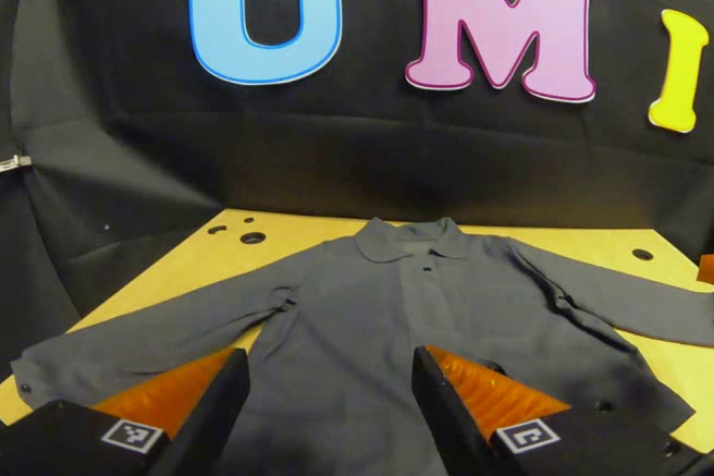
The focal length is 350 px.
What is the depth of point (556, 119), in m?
0.53
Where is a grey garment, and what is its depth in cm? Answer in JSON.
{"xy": [329, 464], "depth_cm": 21.9}
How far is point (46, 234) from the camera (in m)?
0.62
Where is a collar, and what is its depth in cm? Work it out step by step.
Location: (441, 232)
Edges: (355, 240), (467, 238)
Apparent size = √((467 − 355)² + (240 − 238)²) = 112 px
Actual size ≈ 21.2 cm
Depth = focal length × actual size ÷ apparent size = 350 × 21.2 ÷ 112 = 66.2 cm
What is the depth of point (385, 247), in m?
0.60
